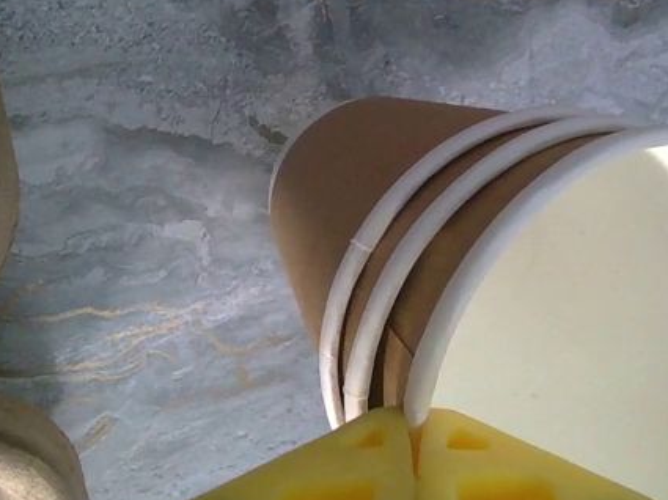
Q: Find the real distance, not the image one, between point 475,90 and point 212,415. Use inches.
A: 6
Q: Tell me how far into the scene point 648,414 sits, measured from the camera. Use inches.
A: 5
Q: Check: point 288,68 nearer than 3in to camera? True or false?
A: False.
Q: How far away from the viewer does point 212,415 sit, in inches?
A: 9
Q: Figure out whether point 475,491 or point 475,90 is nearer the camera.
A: point 475,491
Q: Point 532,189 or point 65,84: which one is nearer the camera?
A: point 532,189
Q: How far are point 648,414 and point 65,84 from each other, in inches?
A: 7
